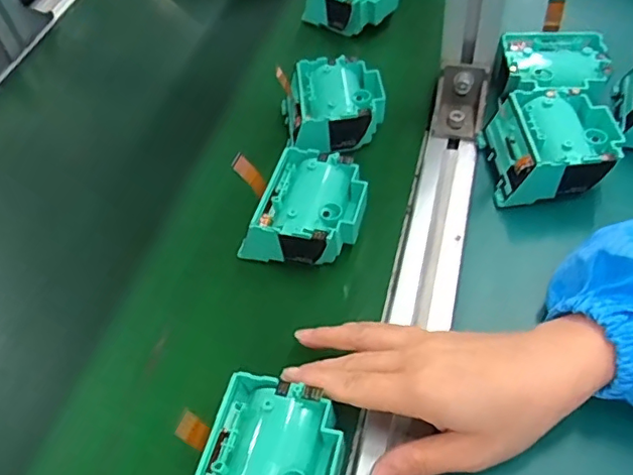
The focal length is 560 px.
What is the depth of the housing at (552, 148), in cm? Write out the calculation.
Edge pixels: (482, 146), (622, 146)
Actual size ≈ 9.7 cm
Size in the image = 622 - 482 = 140 px
Depth = focal length · actual size / size in the image = 560 · 9.7 / 140 = 38.8 cm
